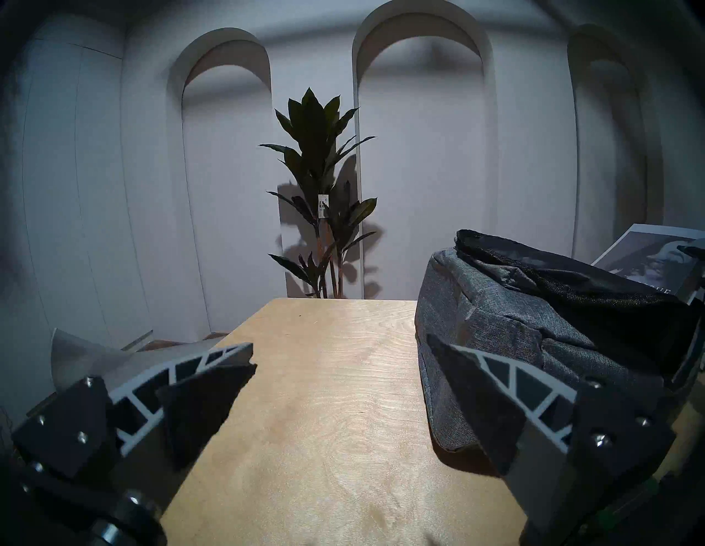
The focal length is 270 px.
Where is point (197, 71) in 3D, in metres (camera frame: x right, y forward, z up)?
(-1.077, 1.651, 1.433)

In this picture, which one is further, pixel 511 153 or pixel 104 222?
pixel 104 222

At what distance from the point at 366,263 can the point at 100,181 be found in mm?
1906

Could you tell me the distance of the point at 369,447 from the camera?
10.16 inches

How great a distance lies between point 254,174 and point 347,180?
2.286 feet

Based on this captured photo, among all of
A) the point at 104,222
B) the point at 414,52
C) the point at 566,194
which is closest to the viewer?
the point at 566,194

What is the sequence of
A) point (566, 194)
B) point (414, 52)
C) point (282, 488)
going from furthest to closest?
point (414, 52) → point (566, 194) → point (282, 488)

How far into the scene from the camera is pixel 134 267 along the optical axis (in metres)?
1.85

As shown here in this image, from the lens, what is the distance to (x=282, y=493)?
0.688ft

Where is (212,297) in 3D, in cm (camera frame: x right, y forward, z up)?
(-108.6, 209.1, -21.3)

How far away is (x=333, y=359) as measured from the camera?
0.42 m

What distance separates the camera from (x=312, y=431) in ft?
0.92

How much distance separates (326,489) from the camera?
0.21 metres

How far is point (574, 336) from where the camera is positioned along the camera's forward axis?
18.2 cm

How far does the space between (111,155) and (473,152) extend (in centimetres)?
243.5

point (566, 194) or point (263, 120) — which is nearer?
point (566, 194)

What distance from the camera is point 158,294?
1939 mm

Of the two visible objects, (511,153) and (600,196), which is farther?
(600,196)

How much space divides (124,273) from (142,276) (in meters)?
0.15

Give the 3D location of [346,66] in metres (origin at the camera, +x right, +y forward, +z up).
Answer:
(-0.007, 1.384, 1.150)

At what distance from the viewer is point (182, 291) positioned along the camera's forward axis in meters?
1.91

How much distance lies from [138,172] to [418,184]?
76.51 inches

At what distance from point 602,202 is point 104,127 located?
3427mm
